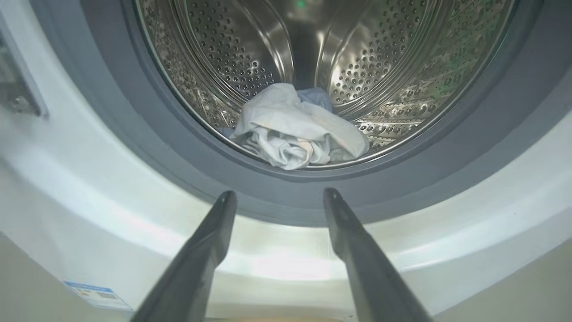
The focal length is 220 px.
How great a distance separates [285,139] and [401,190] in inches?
5.13

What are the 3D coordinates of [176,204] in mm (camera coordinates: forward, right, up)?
(195, -97, -44)

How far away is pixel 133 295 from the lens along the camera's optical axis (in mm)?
277

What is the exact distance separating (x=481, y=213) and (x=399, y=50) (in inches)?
13.38

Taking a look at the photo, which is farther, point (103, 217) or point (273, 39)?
point (273, 39)

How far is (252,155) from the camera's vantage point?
9.60 inches

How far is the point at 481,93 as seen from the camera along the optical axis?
0.587ft

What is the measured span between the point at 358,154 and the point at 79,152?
0.264 metres

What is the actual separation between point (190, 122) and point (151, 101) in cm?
4.2

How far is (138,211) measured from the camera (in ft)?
0.642

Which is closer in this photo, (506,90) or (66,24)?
(66,24)

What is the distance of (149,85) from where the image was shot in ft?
0.537

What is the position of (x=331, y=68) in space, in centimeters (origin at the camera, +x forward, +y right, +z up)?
(43.1, 9.4, 17.2)

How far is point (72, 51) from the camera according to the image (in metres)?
0.119

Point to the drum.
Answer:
[214, 57]

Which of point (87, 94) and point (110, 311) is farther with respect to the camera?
point (110, 311)

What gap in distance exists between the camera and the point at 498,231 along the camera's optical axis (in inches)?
7.65

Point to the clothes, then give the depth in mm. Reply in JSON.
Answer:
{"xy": [295, 129], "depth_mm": 252}

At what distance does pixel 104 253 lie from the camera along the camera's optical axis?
0.214 m
